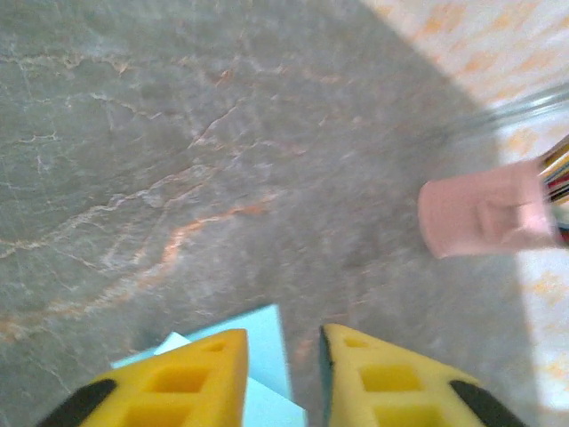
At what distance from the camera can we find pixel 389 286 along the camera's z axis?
1.055 ft

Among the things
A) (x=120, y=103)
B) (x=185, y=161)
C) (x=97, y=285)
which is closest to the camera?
(x=97, y=285)

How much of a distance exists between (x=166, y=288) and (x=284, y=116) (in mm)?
151

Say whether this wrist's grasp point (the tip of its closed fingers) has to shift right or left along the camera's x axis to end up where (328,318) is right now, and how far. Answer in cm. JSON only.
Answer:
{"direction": "right", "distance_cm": 3.4}

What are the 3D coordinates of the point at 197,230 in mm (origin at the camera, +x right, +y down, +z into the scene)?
(-46, 9, 194)

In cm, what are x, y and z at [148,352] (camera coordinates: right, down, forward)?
(-6.3, 6.6, 16.5)

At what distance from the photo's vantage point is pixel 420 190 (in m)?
0.400

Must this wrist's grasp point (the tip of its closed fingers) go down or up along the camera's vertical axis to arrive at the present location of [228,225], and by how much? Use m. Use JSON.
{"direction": "up", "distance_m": 0.028}

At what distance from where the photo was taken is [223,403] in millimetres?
65

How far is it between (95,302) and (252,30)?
20.7 cm

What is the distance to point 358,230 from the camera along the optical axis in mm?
302

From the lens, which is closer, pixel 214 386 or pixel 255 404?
pixel 214 386

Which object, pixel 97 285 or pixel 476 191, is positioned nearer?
pixel 97 285

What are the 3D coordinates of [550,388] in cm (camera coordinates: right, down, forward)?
(47.4, 30.5, 60.8)

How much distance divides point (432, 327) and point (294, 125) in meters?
0.260

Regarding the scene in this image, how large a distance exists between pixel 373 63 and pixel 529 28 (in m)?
0.275

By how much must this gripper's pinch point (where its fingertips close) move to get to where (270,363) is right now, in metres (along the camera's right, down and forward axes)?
(-0.007, 0.056, 0.119)

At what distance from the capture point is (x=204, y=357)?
0.073 m

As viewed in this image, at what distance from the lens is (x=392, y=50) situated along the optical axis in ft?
1.351

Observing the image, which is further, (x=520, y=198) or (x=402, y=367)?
(x=520, y=198)

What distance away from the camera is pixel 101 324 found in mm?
153

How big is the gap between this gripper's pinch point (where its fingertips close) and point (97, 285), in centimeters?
10.3

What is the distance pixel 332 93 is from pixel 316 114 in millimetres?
37

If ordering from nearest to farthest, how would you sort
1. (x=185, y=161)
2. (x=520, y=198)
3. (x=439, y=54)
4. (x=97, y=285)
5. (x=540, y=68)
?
(x=97, y=285)
(x=185, y=161)
(x=520, y=198)
(x=439, y=54)
(x=540, y=68)

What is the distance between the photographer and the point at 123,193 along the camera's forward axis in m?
0.169

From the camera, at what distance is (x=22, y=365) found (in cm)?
13.3

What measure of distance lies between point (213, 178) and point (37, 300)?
0.106 m
